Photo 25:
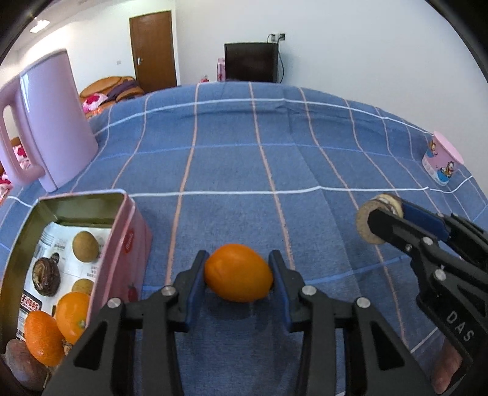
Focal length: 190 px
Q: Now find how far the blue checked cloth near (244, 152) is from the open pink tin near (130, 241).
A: ~16.8 cm
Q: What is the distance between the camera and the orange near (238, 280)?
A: ~9.1 cm
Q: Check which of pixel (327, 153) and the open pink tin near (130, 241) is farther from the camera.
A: pixel (327, 153)
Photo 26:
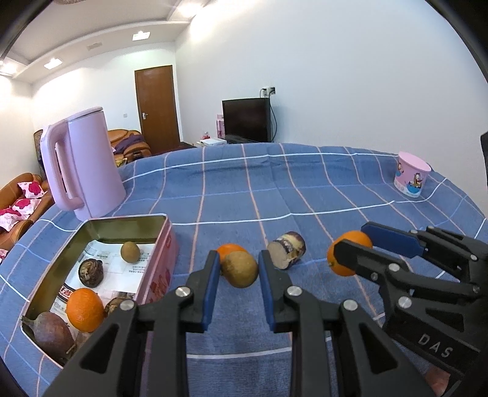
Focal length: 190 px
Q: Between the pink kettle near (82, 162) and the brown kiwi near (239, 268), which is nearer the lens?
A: the brown kiwi
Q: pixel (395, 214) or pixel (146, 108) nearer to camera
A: pixel (395, 214)
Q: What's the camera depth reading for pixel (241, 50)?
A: ~152.1 cm
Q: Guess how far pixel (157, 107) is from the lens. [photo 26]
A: ~346.1 cm
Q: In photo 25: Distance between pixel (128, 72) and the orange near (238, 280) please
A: ~428.2 cm
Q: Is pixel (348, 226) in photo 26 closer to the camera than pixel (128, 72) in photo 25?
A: yes
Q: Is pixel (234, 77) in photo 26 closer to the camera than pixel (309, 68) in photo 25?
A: no
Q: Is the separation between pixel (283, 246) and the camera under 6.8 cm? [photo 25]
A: no
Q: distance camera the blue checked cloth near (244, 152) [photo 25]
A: ~22.5 cm
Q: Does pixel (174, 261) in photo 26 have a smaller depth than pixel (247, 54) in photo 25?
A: yes
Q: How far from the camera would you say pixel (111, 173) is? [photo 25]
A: ~20.2 cm
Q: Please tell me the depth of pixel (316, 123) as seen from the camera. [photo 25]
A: ~26.0 cm
